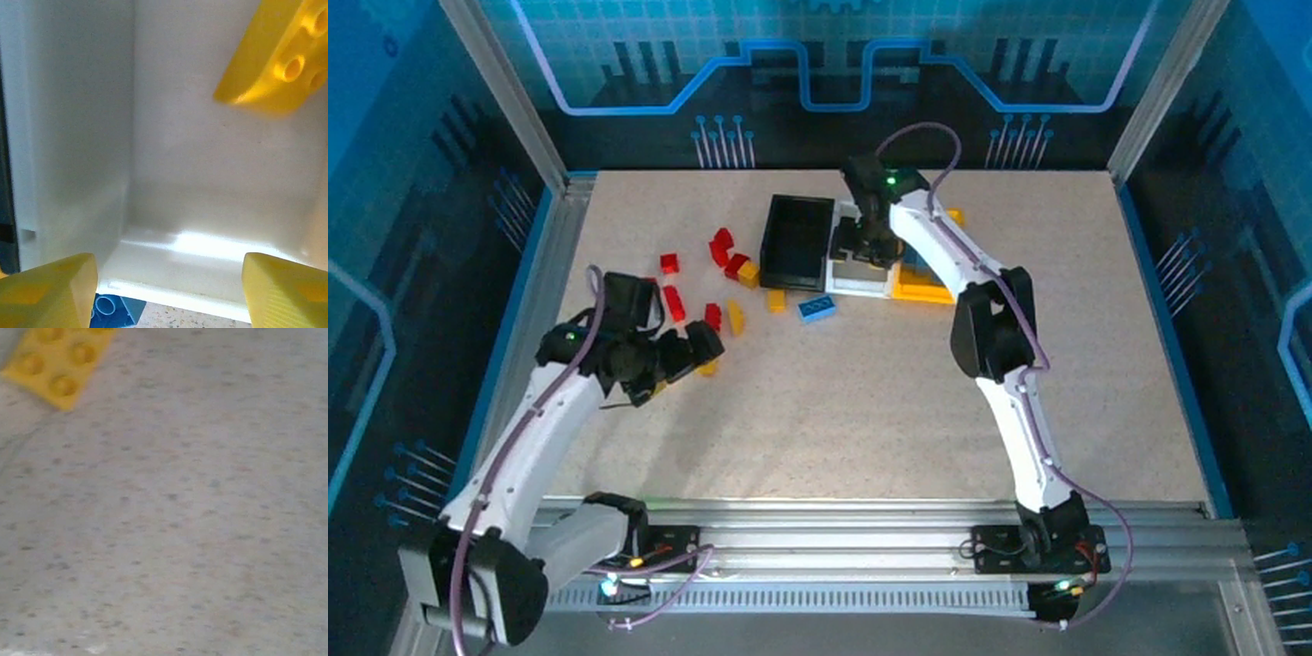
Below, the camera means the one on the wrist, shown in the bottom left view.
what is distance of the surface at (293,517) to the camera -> about 297 millimetres
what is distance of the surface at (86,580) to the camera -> about 238 millimetres
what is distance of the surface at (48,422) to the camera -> about 213 millimetres
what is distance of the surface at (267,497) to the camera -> about 284 millimetres
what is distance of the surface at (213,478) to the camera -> about 263 millimetres
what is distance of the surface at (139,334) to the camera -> about 226 millimetres
